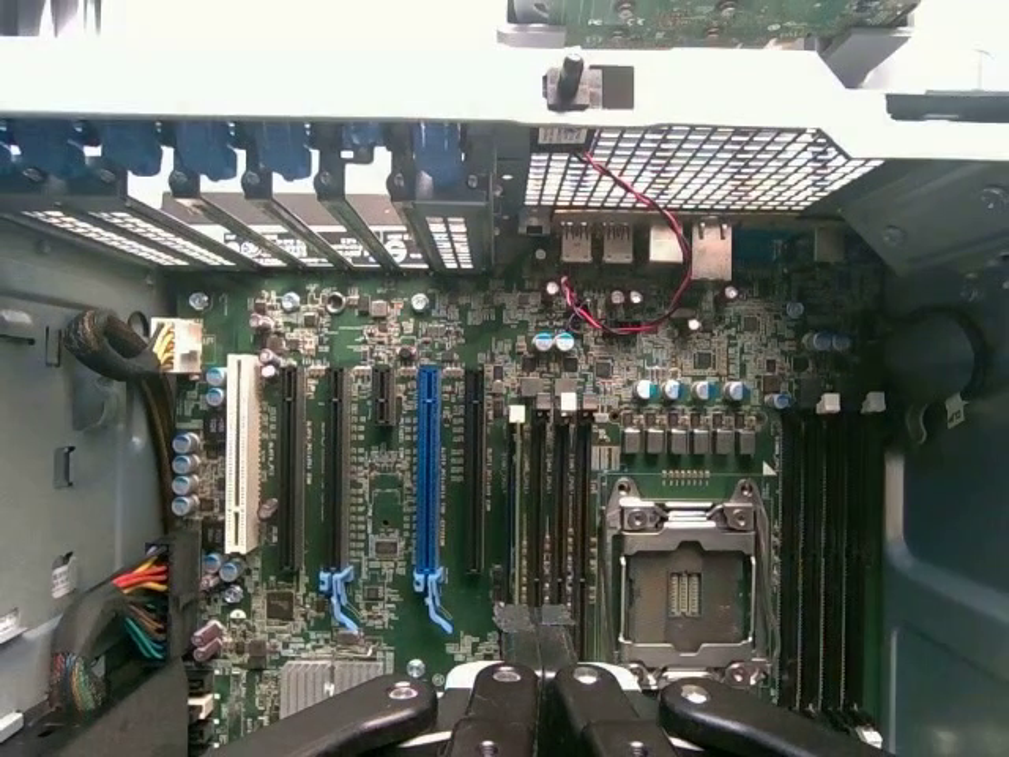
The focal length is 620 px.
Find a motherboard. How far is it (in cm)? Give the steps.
Location: (429, 453)
Endpoints: (177, 511), (787, 462)
Size in pixels = sqrt((787 - 177)^2 + (511 - 462)^2) = 612 px
Physical size ≈ 27.5 cm
Depth = focal length * physical size / size in pixels = 620 * 27.5 / 612 = 27.9 cm
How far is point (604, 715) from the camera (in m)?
0.093
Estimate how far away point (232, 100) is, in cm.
13.0
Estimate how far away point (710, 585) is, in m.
0.279
